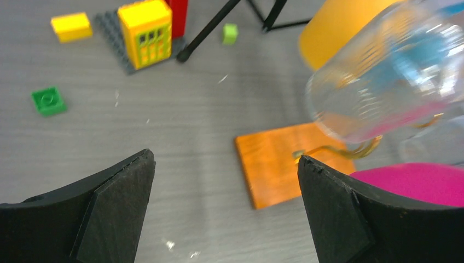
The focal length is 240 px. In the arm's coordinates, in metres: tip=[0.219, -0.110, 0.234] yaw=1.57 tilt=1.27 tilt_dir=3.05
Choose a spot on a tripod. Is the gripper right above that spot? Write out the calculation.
Tripod: pixel (268, 21)
Spot straight below the gripper: (186, 200)
Error right in the image: about 0.137 m
Error up in the image: about 0.354 m
Image right, in the arm's axes = (cos(yaw), sin(yaw)) = (cos(1.57), sin(1.57)) = (0.001, 1.000)
Image up, in the arm's axes = (-sin(yaw), cos(yaw)) = (-1.000, 0.001)
Move = error right * image right + error up * image up = 0.137 * (0.001, 1.000) + 0.354 * (-1.000, 0.001) = (-0.354, 0.137) m
Goal = tip + move = (0.219, -0.110) + (-0.354, 0.137) = (-0.135, 0.027) m
Distance to move = sqrt((-0.354)^2 + 0.137^2) = 0.380 m
Lined up (within 0.02 m)? 0.380 >= 0.02, so no
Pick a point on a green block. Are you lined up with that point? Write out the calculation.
Green block: pixel (48, 102)
Spot straight below the gripper: (186, 200)
Error right in the image: about -0.204 m
Error up in the image: about 0.126 m
Image right, in the arm's axes = (cos(yaw), sin(yaw)) = (cos(1.57), sin(1.57)) = (0.001, 1.000)
Image up, in the arm's axes = (-sin(yaw), cos(yaw)) = (-1.000, 0.001)
Move = error right * image right + error up * image up = -0.204 * (0.001, 1.000) + 0.126 * (-1.000, 0.001) = (-0.126, -0.204) m
Goal = tip + move = (0.219, -0.110) + (-0.126, -0.204) = (0.093, -0.314) m
Distance to move = sqrt((-0.126)^2 + (-0.204)^2) = 0.240 m
Lined up (within 0.02 m)? 0.240 >= 0.02, so no
